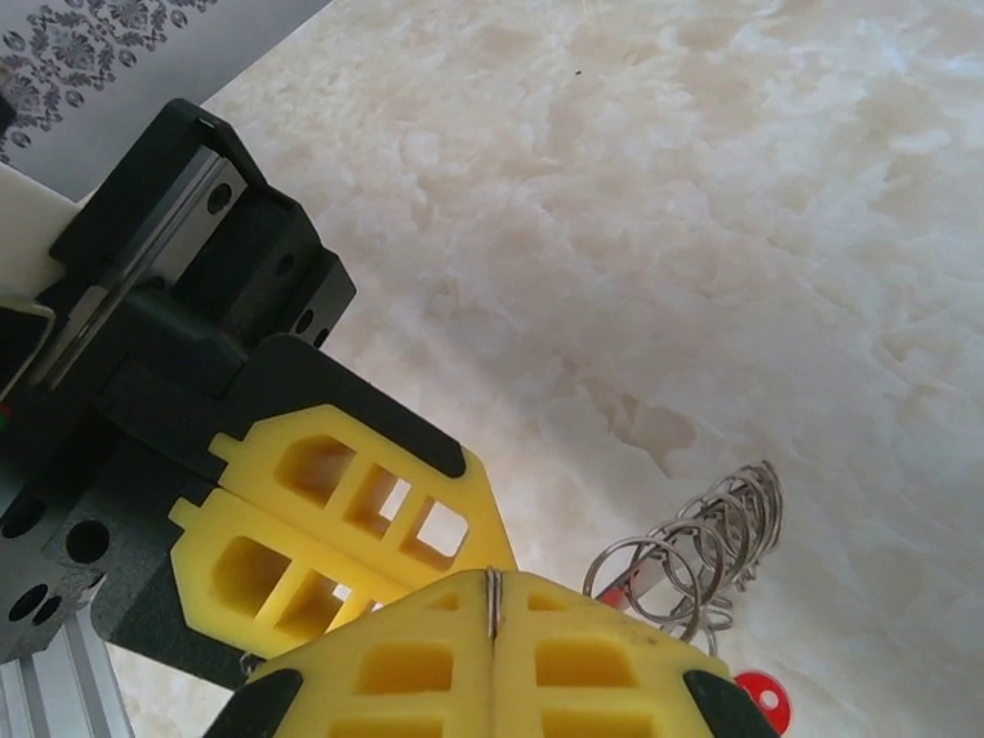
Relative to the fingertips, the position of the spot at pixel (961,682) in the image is lower.
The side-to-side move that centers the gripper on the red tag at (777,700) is 10 cm right.
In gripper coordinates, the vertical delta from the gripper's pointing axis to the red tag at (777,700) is 13 cm down.
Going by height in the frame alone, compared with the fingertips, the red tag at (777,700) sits lower.
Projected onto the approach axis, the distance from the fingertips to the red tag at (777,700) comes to 7 cm.
